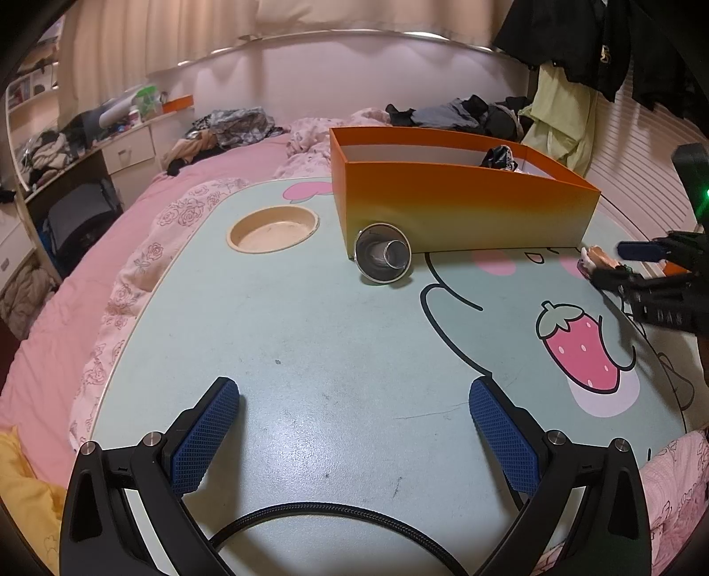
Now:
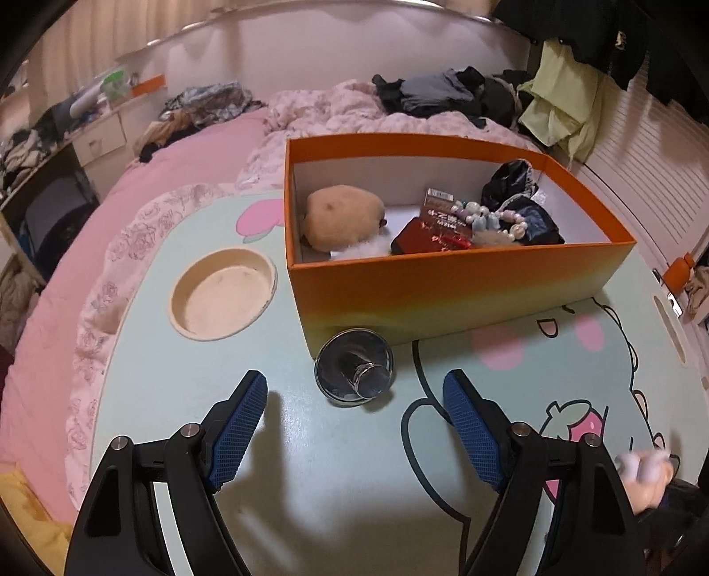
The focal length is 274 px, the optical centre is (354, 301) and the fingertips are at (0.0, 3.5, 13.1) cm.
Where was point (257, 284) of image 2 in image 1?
[300, 231]
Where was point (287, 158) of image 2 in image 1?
[336, 137]
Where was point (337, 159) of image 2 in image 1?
[367, 144]
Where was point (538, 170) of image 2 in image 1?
[521, 158]
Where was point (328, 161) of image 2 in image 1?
[361, 145]
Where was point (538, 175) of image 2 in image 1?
[521, 162]
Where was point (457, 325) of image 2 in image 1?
[460, 243]
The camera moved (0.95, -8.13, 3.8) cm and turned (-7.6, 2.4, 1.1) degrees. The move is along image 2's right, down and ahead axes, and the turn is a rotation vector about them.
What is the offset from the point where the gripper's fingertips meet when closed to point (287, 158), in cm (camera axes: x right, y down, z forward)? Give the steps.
Match in image 1: (336, 137)
Lens distortion: too large to triangulate
Depth ≈ 13.7 cm
Right of the camera ≈ -3.8 cm
Down from the camera ≈ -8.1 cm
From the fingertips = (right, down, depth) - fingertips = (-3.8, -8.1, 13.7) - (0.0, 3.5, 13.1) = (-3.8, -11.6, 0.6) cm
Between the fingers? no
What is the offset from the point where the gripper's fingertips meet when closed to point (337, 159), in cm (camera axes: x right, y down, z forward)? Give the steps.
Match in image 1: (367, 144)
Lens distortion: too large to triangulate
Depth ≈ 17.3 cm
Right of the camera ≈ -1.2 cm
Down from the camera ≈ -9.9 cm
From the fingertips = (right, down, depth) - fingertips = (-1.2, -9.9, 17.3) - (0.0, 3.5, 13.1) = (-1.2, -13.4, 4.2) cm
Between the fingers? no
